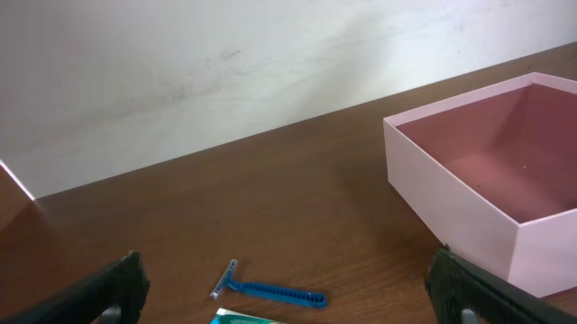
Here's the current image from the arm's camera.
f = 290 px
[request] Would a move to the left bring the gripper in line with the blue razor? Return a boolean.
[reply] False
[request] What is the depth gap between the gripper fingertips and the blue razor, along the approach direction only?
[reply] Approximately 12 cm.
